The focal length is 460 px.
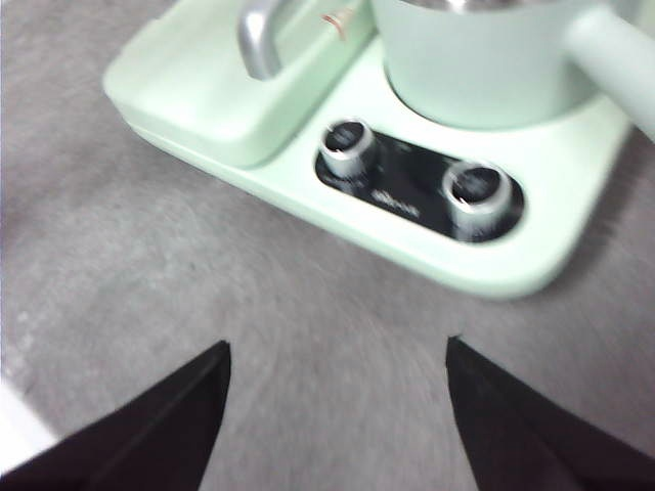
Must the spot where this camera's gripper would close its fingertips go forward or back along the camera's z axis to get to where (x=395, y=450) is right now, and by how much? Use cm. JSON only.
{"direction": "forward", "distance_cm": 13.3}

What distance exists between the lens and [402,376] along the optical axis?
27.5 cm

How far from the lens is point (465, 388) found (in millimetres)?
104

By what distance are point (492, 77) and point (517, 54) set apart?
1.7cm

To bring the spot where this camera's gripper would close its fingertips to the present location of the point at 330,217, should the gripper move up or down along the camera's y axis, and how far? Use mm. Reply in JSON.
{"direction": "up", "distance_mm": 46}

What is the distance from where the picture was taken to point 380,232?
0.266 meters

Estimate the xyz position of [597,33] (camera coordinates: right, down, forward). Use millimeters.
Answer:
(121, -98, 215)

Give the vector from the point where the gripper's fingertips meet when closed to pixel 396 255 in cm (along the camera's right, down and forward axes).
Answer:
(3.4, -2.3, 14.4)

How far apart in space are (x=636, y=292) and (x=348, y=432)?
0.184 m

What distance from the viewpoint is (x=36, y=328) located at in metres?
0.366

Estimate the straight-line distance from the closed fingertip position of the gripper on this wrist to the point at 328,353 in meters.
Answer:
0.176

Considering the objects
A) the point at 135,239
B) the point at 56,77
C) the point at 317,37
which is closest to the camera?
the point at 317,37

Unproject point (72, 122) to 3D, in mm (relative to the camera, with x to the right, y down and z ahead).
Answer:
(-284, -131, 499)

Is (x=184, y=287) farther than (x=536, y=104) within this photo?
Yes

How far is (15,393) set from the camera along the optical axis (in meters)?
0.340

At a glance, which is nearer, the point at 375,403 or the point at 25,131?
the point at 375,403

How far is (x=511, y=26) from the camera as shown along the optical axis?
21.8 centimetres

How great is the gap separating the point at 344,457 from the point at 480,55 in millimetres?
229

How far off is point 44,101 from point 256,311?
0.410m

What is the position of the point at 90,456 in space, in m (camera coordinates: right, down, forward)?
(-0.038, 0.033, 0.072)

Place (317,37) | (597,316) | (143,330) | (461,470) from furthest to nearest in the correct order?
(143,330)
(317,37)
(597,316)
(461,470)

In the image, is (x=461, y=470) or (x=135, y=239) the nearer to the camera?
(x=461, y=470)

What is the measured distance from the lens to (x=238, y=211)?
37.4 centimetres

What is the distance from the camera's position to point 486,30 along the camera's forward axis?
0.731 ft

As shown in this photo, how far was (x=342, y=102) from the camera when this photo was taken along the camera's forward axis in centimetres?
32.5

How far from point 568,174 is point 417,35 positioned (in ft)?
0.367

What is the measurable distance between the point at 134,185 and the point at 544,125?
1.118 feet
